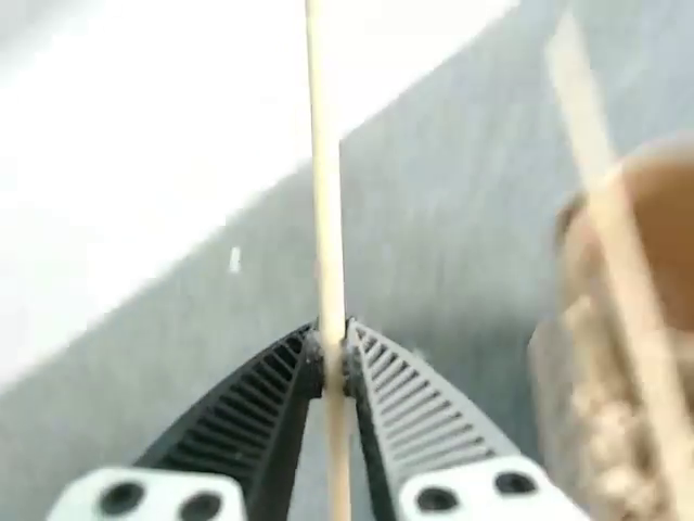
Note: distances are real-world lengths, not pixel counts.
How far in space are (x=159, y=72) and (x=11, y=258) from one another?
7.19 inches

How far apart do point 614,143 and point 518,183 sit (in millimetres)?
82

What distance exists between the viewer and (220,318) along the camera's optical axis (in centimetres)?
42.9

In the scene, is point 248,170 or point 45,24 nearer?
point 45,24

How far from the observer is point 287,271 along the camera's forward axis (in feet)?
1.419

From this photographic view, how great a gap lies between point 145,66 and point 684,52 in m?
0.443

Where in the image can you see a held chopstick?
[322,163]

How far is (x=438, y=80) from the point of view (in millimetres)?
485

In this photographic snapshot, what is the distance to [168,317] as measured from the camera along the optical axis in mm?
444

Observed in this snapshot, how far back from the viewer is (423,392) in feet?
0.326

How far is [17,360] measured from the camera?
438mm

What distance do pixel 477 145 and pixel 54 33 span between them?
329 millimetres

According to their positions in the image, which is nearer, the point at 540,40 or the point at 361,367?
the point at 361,367

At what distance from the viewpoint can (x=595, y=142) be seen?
16.10 inches

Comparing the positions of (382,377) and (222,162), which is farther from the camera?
(222,162)

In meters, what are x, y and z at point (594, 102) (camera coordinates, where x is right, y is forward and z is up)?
(0.215, 0.427, 0.136)

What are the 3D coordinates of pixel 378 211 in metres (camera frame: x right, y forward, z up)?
(0.028, 0.437, 0.043)

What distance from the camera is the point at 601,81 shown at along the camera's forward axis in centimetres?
43.4
